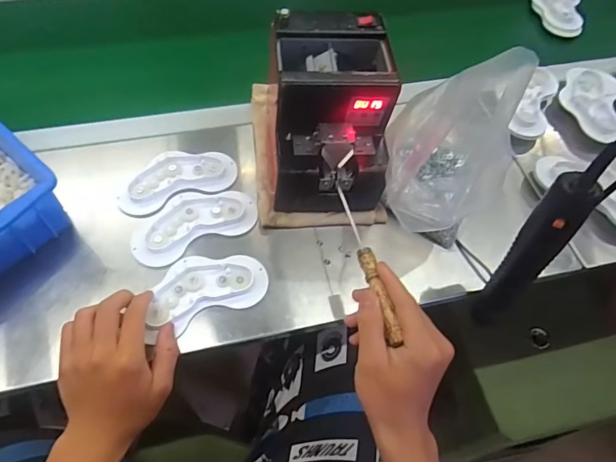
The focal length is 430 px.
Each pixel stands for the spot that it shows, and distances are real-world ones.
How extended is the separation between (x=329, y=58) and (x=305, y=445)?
43.3cm

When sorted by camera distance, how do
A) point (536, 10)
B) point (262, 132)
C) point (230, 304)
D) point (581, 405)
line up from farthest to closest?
point (536, 10), point (581, 405), point (262, 132), point (230, 304)

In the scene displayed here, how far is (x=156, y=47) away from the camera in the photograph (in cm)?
70.8

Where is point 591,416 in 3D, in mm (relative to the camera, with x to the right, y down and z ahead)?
(480, 316, 764)

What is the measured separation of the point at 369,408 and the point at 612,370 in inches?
24.99

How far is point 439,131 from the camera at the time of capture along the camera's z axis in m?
0.420

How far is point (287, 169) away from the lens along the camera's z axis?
0.450m

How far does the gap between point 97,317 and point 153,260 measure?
0.101m

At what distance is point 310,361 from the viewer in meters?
0.517

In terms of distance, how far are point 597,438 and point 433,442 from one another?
972 millimetres

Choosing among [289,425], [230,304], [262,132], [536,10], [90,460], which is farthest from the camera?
[536,10]

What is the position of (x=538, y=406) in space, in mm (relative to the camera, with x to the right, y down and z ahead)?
(388, 298, 752)

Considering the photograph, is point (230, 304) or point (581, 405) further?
point (581, 405)

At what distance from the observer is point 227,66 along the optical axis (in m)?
0.747

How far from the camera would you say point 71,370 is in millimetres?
373

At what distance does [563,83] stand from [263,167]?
0.513m

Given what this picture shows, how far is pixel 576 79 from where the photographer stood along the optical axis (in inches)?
27.81

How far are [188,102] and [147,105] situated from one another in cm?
7.1

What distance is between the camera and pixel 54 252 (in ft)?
1.562

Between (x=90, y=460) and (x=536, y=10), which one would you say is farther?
(x=536, y=10)

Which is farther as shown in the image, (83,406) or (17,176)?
(17,176)

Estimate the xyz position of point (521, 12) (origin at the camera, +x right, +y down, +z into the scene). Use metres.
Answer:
(0.407, -0.420, 0.864)

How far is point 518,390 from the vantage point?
2.466 ft
